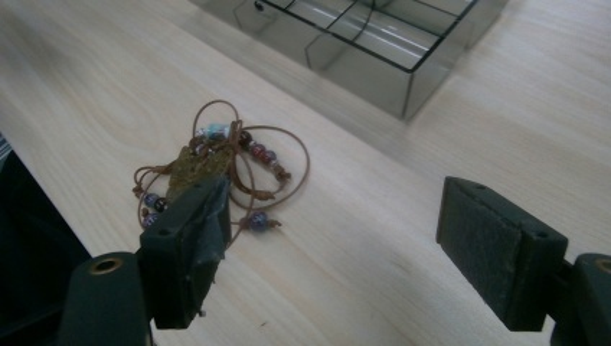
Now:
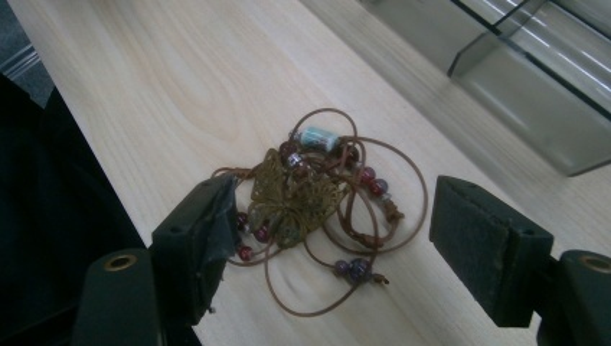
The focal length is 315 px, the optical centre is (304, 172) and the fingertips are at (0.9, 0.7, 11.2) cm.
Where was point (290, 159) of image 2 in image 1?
[197, 149]
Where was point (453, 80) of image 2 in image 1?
[319, 73]
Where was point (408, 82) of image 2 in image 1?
[288, 82]
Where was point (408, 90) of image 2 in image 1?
[289, 87]
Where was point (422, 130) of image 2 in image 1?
[301, 112]
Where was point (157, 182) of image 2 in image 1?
[93, 192]
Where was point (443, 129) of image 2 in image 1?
[316, 108]
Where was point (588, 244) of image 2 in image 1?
[433, 168]
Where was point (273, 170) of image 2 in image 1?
[184, 160]
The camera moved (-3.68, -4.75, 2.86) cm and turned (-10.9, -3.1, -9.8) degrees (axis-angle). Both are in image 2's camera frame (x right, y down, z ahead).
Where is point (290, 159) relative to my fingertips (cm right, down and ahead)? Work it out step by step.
Match in image 1: (197, 149)
Lens distortion: small
Corrected for the turn = (197, 149) rotated by (10.9, 3.1, 9.8) degrees = (223, 71)
Shift in y = 71 - 159 = -88 px
Pixels from centre = 71 - 172 = -101 px
Depth = (focal length × move down - pixels from centre × move ahead) / shift = (315 × (-4.75) - (-101) × 2.86) / (-88) = (-1496.25 - (-288.86)) / (-88) = -1207.39 / (-88) = 13.7 cm
Right of the camera = (x - centre x) × depth / focal length = (290 - 304) × 13.7 / 315 = -0.6 cm
Down from the camera = (y - centre y) × depth / focal length = (159 - 172) × 13.7 / 315 = -0.6 cm
From the fingertips = (right, down, depth) - fingertips = (-0.6, -0.6, 13.7) - (0.9, 0.7, 11.2) = (-1.5, -1.3, 2.5) cm
Is that point where the fingertips would close? no
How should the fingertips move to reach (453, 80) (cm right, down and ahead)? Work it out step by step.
Match in image 1: (319, 73)
Lens distortion: small
Corrected for the turn = (319, 73) rotated by (10.9, 3.1, 9.8) degrees = (362, 8)
Shift in x = 362 - 453 = -91 px
Pixels from centre = 362 - 304 = 58 px
Depth = (focal length × move right - pixels from centre × move ahead) / shift = (315 × (-3.68) - 58 × 2.86) / (-91) = (-1159.2 - 165.88) / (-91) = -1325.08 / (-91) = 14.6 cm
Right of the camera = (x - centre x) × depth / focal length = (453 - 304) × 14.6 / 315 = 6.9 cm
Down from the camera = (y - centre y) × depth / focal length = (80 - 172) × 14.6 / 315 = -4.3 cm
From the fingertips = (right, down, depth) - fingertips = (6.9, -4.3, 14.6) - (0.9, 0.7, 11.2) = (6.0, -5.0, 3.4) cm
Is that point where the fingertips would close? no
